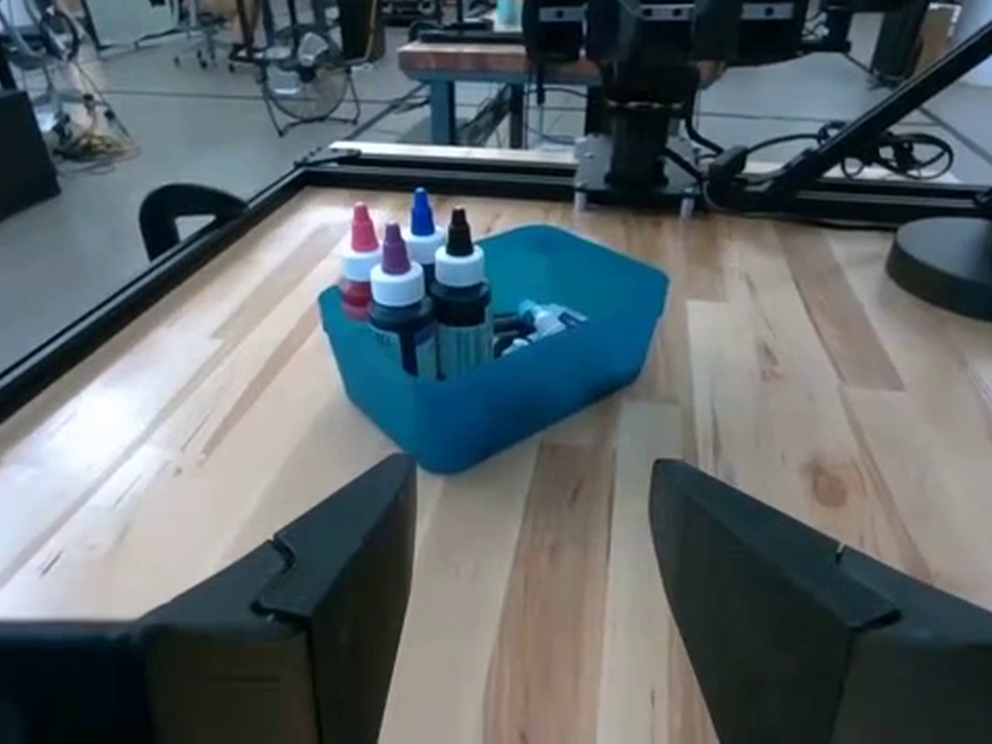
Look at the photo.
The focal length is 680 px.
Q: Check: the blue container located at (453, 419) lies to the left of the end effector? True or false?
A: true
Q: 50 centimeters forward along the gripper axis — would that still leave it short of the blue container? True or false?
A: false
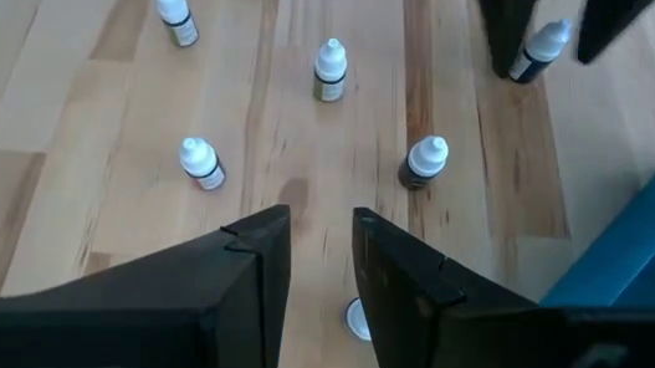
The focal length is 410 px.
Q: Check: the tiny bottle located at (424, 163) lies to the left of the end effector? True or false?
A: false
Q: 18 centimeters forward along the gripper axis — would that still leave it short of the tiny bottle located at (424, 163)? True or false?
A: false
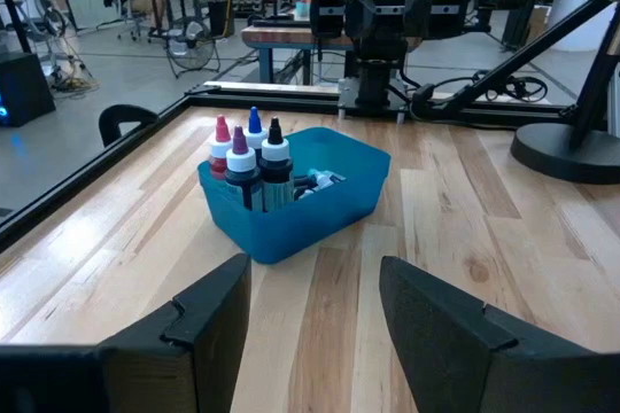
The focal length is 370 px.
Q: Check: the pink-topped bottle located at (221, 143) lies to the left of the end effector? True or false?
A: true
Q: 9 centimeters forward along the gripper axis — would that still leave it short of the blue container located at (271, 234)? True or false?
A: true
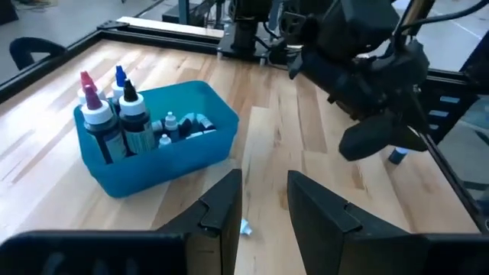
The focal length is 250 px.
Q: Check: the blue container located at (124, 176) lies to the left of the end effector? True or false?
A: true
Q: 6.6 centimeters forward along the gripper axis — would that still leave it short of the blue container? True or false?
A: true
